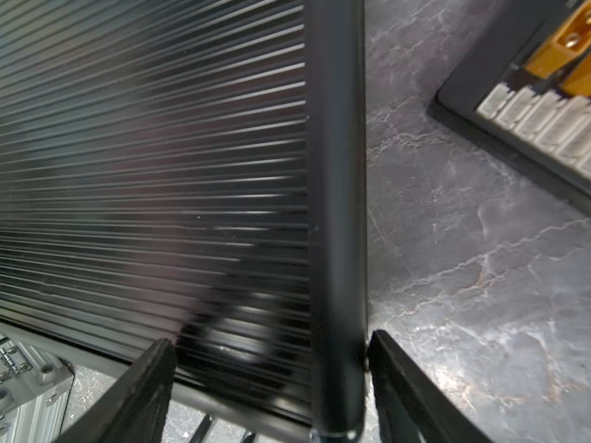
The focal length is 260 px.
Q: Of point <64, 397> and point <491, 62>, which lies nearer to the camera?
A: point <491, 62>
Q: Is point <426, 175> more distant from the camera than 90 millimetres?
A: yes
Q: What's the 3D distance point <408, 418> to point <356, 365>, in mm? Roughly is fine. Say it as you would aloud.
A: twenty-two millimetres
Q: For this photo, is point <410, 277> or point <356, 365> closer to the camera?
A: point <356, 365>
